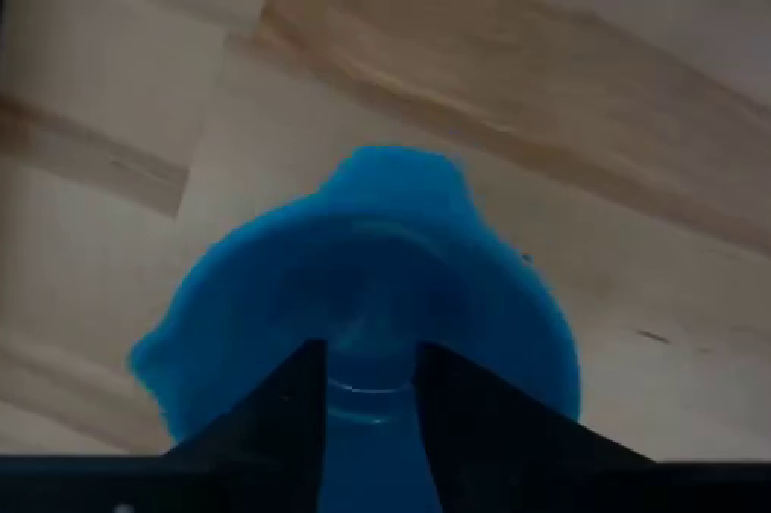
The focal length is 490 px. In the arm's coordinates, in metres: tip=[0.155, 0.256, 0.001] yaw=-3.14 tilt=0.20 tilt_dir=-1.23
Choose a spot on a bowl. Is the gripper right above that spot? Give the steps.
Bowl: pixel (358, 266)
Going straight down, the gripper lands at: (375, 347)
Gap right in the picture ≈ -0.004 m
Gap up in the picture ≈ 0.021 m
Picture right, in the arm's axes = (cos(yaw), sin(yaw)) = (cos(-3.14), sin(-3.14)) = (-1.000, -0.002)
Picture up, in the arm's axes = (-sin(yaw), cos(yaw)) = (0.002, -1.000)
Move = gap right × picture right + gap up × picture up = -0.004 × (-1.000, -0.002) + 0.021 × (0.002, -1.000) = (0.004, -0.021) m
Goal = tip + move = (0.155, 0.256) + (0.004, -0.021) = (0.159, 0.235) m
Distance to move = √(0.004² + (-0.021)²) = 0.021 m
Lined up (within 0.02 m)? 0.021 ≥ 0.02, so no
